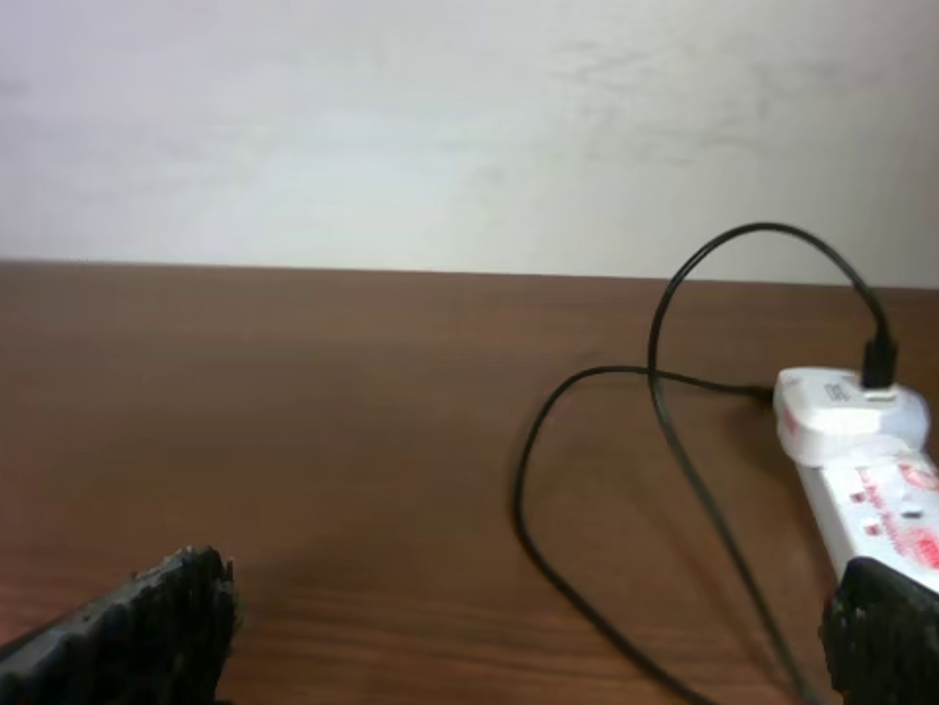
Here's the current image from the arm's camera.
How far is the white adapter at x=851, y=431 from where the fingertips are? Answer in centimeters. Reply in plain English. Answer: Right now, the white adapter at x=851, y=431 is 28.5 centimetres from the gripper tips.
